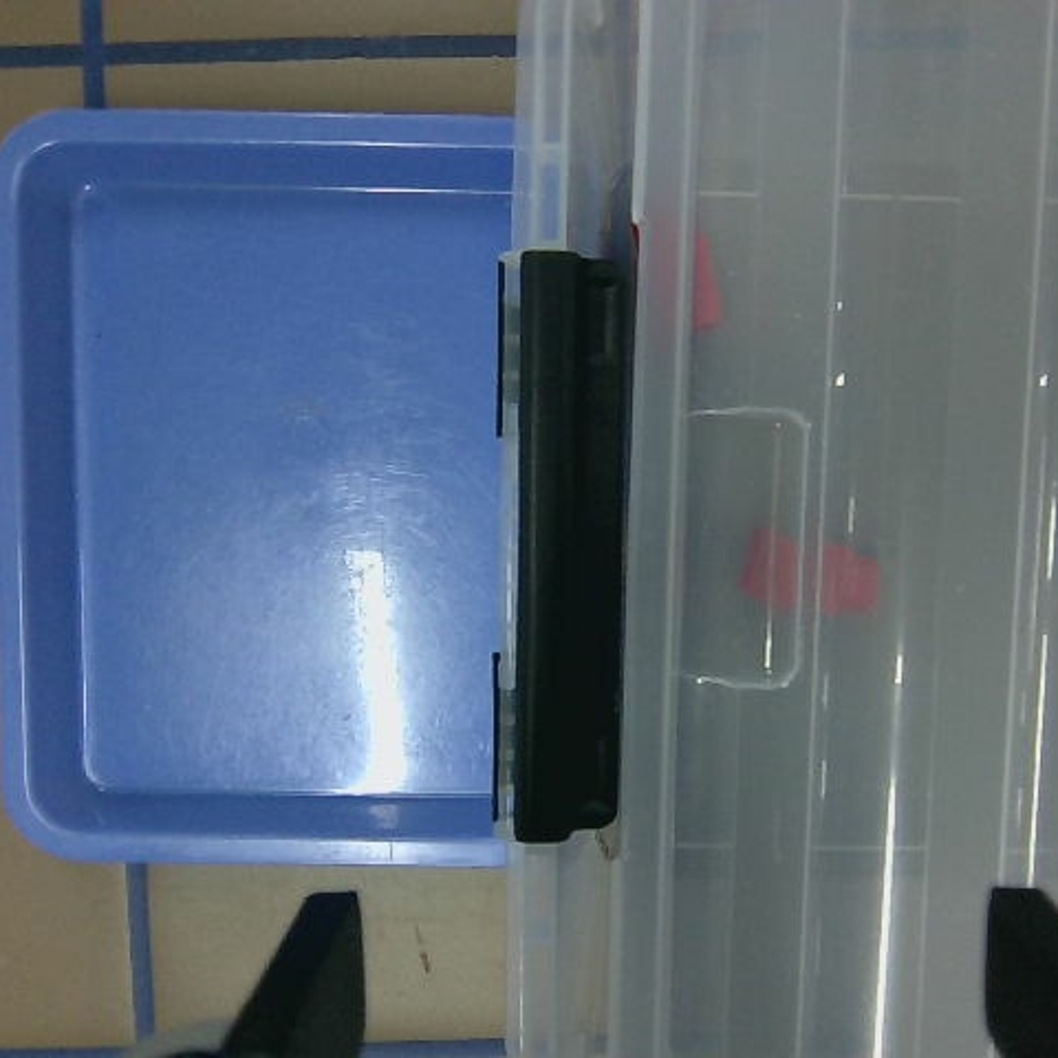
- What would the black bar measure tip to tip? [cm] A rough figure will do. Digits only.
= 18
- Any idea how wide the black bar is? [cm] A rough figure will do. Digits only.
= 3
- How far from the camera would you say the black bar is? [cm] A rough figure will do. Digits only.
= 31
